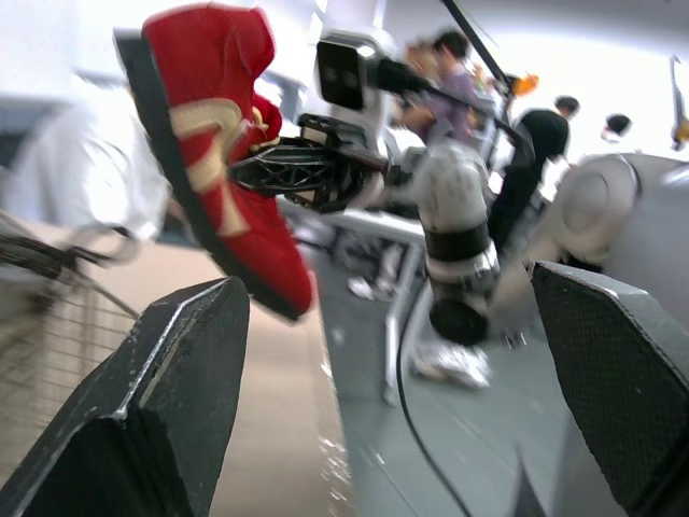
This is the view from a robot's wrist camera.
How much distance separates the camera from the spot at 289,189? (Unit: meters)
0.30 meters.

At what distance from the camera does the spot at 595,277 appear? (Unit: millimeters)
84 millimeters.

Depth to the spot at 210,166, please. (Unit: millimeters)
245 millimeters.

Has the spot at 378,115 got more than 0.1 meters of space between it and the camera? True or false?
True.

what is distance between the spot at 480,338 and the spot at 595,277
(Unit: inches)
14 inches.

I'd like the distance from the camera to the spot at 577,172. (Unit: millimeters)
340 millimeters.

